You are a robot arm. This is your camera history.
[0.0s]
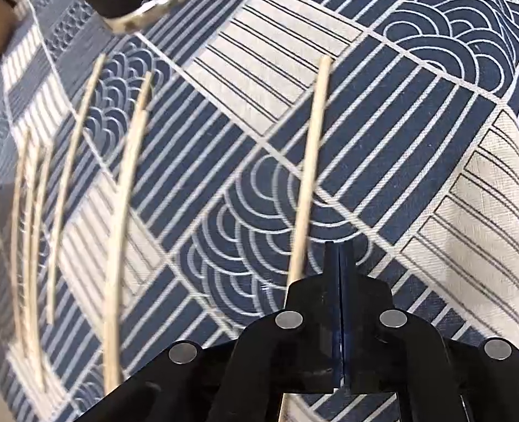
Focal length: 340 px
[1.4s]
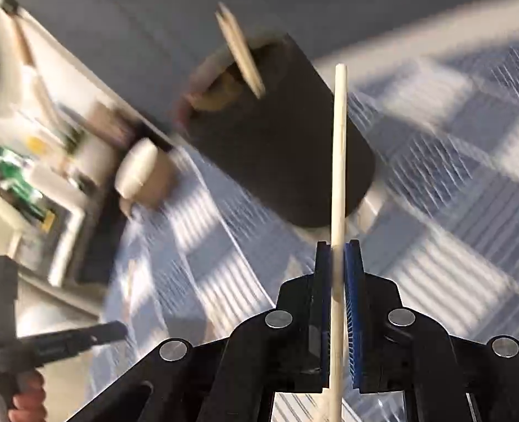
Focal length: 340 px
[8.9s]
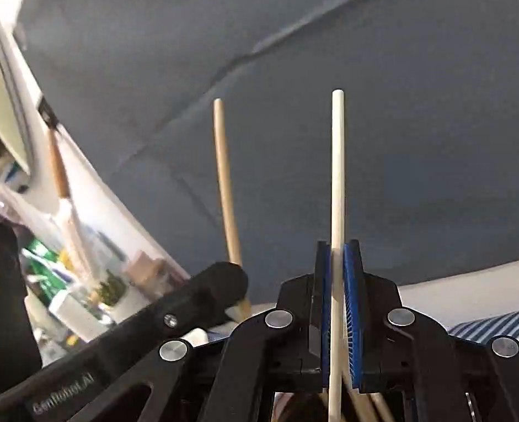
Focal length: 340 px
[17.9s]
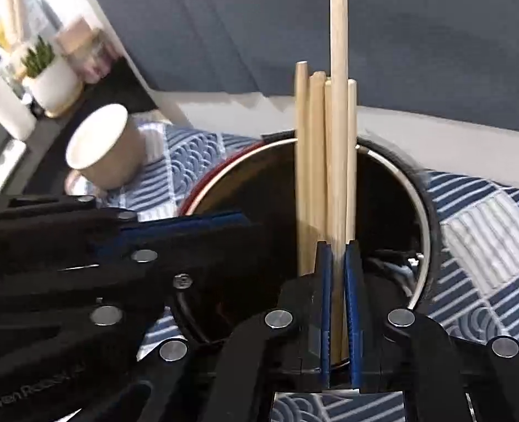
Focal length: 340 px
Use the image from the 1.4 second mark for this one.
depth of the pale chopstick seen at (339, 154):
131 mm.
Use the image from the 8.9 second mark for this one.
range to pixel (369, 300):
91 mm.
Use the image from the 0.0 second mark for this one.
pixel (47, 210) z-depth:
217 mm.
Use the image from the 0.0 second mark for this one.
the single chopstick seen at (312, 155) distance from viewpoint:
143 mm.
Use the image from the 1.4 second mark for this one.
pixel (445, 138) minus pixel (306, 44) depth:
-152 mm.
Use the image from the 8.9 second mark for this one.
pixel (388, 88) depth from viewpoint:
230 mm.
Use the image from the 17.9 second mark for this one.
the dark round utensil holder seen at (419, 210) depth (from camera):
112 mm.
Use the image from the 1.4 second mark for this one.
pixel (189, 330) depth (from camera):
378 mm.
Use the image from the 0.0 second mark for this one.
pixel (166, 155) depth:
176 mm.
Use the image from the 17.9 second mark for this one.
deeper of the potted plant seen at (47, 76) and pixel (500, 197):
The potted plant seen at (47, 76).
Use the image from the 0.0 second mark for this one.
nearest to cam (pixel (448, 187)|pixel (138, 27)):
Pixel (448, 187).
